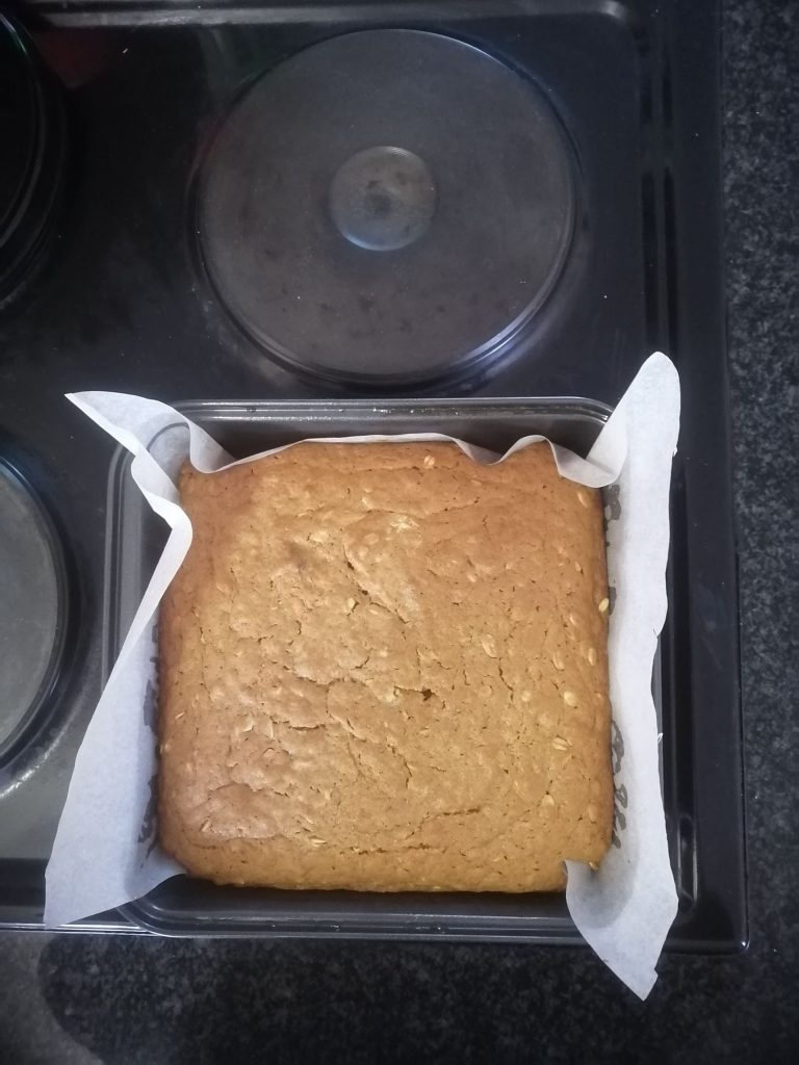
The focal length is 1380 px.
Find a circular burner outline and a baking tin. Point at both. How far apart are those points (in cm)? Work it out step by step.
Circular burner outline: at (479, 353), depth ≈ 65.5 cm
Baking tin: at (130, 586), depth ≈ 61.0 cm
Gap in the image plane ≈ 19.1 cm
Depth gap = 65.5 - 61.0 = 4.5 cm
Straight-line distance = √(gap in the image plane² + depth gap²) = √(19.1² + 4.5²) = 19.6 cm
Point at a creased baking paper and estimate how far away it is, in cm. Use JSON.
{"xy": [636, 620], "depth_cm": 60.3}
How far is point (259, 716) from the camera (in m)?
0.61
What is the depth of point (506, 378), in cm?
66.1
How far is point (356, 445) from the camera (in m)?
0.62
